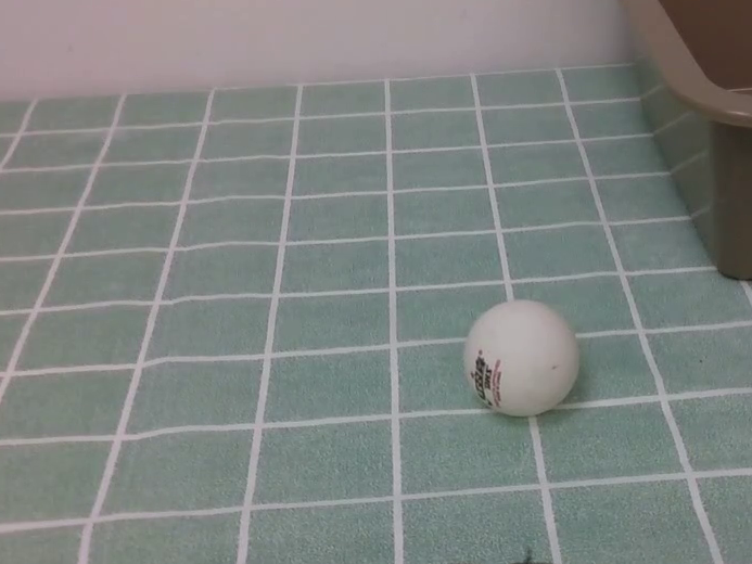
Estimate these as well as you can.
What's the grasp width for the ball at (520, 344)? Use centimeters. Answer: 3.8 cm.
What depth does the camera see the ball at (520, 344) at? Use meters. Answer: 0.315 m.
